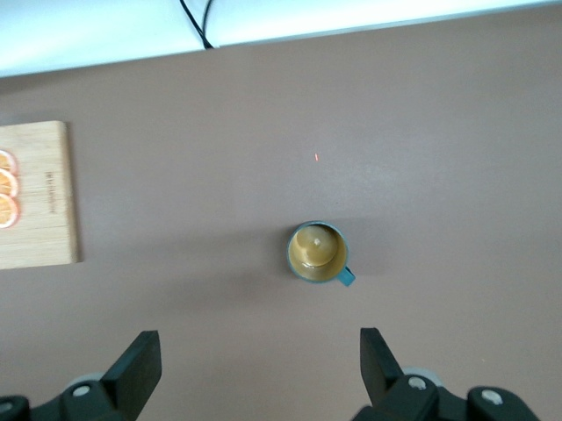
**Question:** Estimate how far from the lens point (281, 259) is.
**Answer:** ~0.546 m

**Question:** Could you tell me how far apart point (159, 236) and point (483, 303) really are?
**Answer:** ~0.527 m

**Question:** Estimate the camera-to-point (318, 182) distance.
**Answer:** ~0.540 m

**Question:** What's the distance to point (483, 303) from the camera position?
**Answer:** ~0.524 m

